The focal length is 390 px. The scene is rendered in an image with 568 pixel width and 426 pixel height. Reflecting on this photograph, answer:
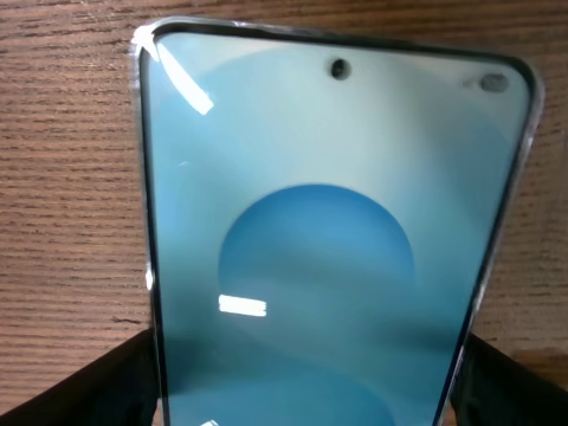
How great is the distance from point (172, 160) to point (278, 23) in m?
0.031

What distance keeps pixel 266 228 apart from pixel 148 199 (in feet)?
0.077

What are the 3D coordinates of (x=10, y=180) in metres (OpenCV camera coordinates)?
(-0.058, -0.007, 0.085)

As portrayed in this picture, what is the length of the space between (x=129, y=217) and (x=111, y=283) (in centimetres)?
1.8

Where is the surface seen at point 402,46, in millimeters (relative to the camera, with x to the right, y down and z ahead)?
(22, -30, 69)

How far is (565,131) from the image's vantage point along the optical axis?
0.072 meters

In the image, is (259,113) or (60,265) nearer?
(259,113)

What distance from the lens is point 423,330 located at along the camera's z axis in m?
0.081

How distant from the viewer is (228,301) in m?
0.081

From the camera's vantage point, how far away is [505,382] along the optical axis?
6.8cm

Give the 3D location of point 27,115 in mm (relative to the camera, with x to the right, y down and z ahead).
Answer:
(-51, -19, 80)

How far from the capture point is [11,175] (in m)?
0.085

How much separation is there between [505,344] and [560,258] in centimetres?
2.6

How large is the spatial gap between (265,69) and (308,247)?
33 millimetres

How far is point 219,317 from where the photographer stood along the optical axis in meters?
0.083

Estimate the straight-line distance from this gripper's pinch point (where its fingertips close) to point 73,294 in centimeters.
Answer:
5.8

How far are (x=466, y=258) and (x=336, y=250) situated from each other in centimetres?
2.6

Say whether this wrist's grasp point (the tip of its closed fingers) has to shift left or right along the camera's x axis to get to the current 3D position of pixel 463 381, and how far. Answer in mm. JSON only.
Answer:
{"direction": "right", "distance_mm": 35}

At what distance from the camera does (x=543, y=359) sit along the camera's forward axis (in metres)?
0.093

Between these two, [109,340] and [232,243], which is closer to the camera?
[232,243]

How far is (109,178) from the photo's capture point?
0.083 meters

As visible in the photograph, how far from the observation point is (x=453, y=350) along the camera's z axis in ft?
0.272

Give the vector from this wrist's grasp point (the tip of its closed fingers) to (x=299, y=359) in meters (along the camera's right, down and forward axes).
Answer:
(-0.002, -0.001, -0.010)
